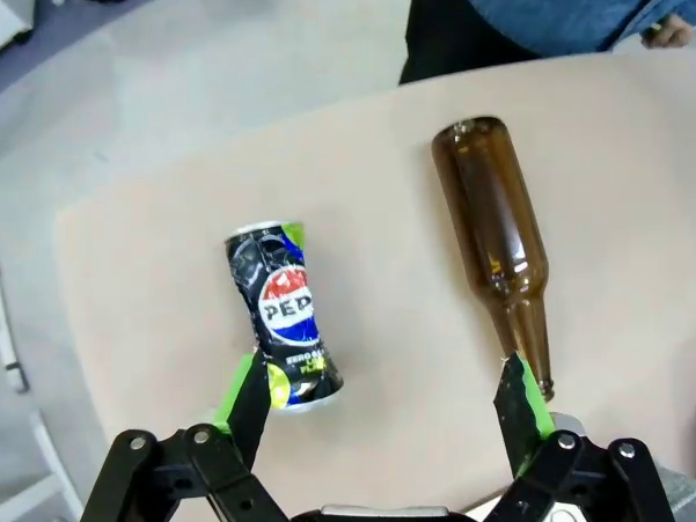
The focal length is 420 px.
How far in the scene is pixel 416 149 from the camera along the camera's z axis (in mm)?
274

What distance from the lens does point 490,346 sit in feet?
0.84

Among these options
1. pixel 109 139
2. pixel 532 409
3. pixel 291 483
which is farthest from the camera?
pixel 109 139

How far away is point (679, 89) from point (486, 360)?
0.35 meters

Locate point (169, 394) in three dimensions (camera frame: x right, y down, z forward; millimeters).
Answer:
(-116, 84, 244)

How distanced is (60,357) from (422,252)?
1.25 metres

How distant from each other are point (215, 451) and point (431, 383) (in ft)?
0.60

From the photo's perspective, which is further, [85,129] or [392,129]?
[85,129]

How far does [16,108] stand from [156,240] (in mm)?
1604

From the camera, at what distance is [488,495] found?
24.5 cm

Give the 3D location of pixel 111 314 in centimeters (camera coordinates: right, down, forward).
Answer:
(-16.0, 3.4, 25.1)

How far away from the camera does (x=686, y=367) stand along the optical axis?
263 millimetres

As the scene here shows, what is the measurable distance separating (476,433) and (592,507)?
0.558 ft

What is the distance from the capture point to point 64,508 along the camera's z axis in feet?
3.02

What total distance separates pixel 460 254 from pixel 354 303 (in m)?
0.08

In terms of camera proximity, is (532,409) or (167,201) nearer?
(532,409)

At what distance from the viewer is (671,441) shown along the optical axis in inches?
10.05

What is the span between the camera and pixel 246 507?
0.08 m

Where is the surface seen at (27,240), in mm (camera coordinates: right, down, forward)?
(-1047, -81, 1084)

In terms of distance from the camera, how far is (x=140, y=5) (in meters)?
1.23

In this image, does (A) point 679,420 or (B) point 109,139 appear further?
(B) point 109,139

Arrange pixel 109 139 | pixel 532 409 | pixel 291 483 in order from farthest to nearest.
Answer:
pixel 109 139, pixel 291 483, pixel 532 409

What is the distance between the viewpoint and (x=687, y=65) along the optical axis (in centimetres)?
30.9
